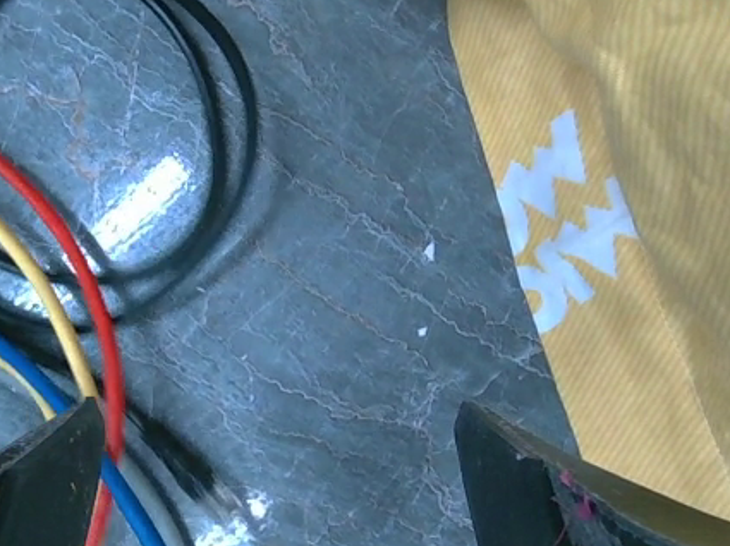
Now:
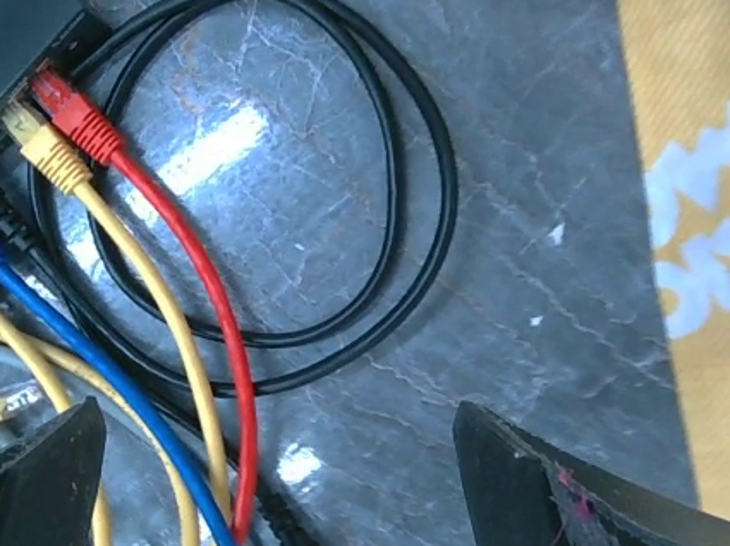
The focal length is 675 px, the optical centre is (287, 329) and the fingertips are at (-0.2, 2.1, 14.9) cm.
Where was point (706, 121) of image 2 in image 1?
[537, 140]
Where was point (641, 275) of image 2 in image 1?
[507, 279]
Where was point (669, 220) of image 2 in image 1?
[522, 229]
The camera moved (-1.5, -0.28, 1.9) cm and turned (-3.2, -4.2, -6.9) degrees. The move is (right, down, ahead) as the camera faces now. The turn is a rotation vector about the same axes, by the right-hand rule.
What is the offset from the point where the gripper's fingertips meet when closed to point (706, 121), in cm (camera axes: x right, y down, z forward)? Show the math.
Same point in image 1: (537, 140)
Lens distortion: small
With the camera's turn undone = (537, 140) rotated by (3.2, 4.2, 6.9) degrees = (624, 128)
Disparity in x = 624 − 706 = -82 px
Pixels from centre = 624 − 287 = 337 px
Depth = (focal length × move right − pixels from centre × move ahead) ÷ disparity = (675 × (-1.5) − 337 × 1.9) ÷ (-82) = (-1012.5 − 640.3) ÷ (-82) = -1652.8 ÷ (-82) = 20.2 cm
Right of the camera ≈ 12.8 cm
Down from the camera ≈ -6.3 cm
From the fingertips = (right, down, depth) − fingertips = (12.8, -6.3, 20.2) − (-0.2, 2.1, 14.9) = (13.0, -8.4, 5.3) cm
Is that point where the fingertips would close? no
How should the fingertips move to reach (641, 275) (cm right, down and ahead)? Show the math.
Same point in image 1: (507, 279)
Lens distortion: small
With the camera's turn undone = (507, 279) rotated by (3.2, 4.2, 6.9) degrees = (571, 270)
Disparity in x = 571 − 641 = -70 px
Pixels from centre = 571 − 287 = 284 px
Depth = (focal length × move right − pixels from centre × move ahead) ÷ disparity = (675 × (-1.5) − 284 × 1.9) ÷ (-70) = (-1012.5 − 539.6) ÷ (-70) = -1552.1 ÷ (-70) = 22.2 cm
Right of the camera = (x − centre x) × depth ÷ focal length = (641 − 287) × 22.2 ÷ 675 = 11.6 cm
Down from the camera = (y − centre y) × depth ÷ focal length = (275 − 329) × 22.2 ÷ 675 = -1.8 cm
From the fingertips = (right, down, depth) − fingertips = (11.6, -1.8, 22.2) − (-0.2, 2.1, 14.9) = (11.8, -3.9, 7.3) cm
Is that point where the fingertips would close? no
